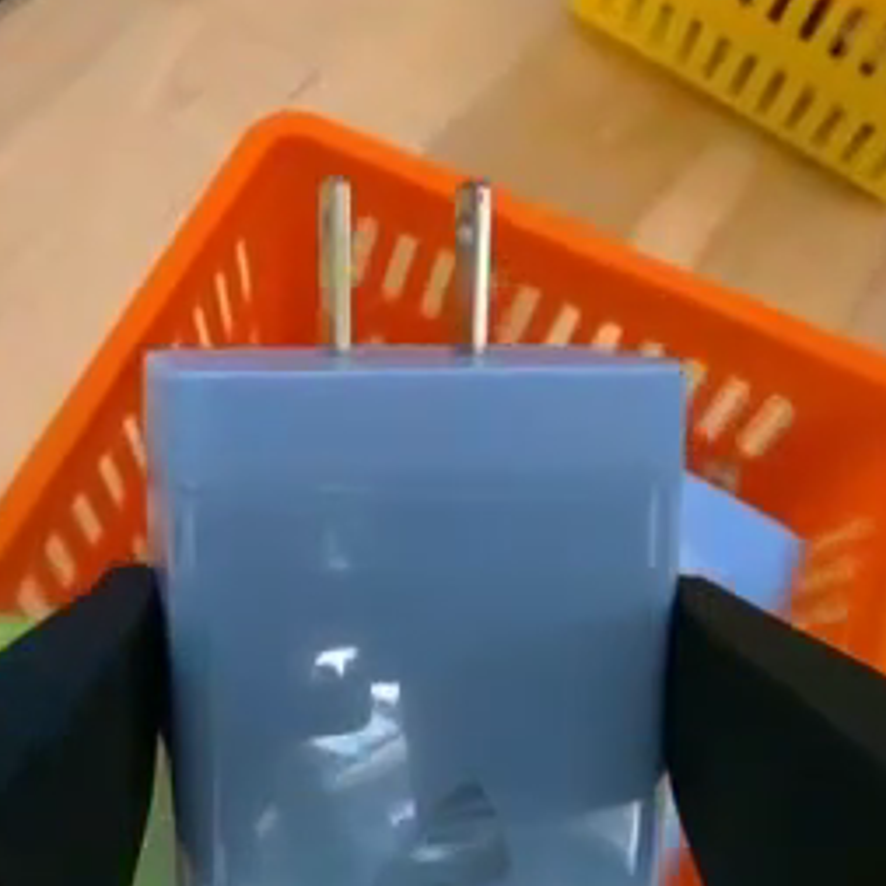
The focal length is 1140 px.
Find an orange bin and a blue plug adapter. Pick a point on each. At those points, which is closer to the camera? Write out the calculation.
Orange bin: at (814, 414), depth ≈ 17.4 cm
Blue plug adapter: at (414, 656), depth ≈ 9.4 cm
Depths: 9.4 < 17.4
Answer: blue plug adapter
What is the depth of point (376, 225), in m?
0.184
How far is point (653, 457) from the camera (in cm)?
9.5
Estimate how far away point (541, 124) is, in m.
0.257
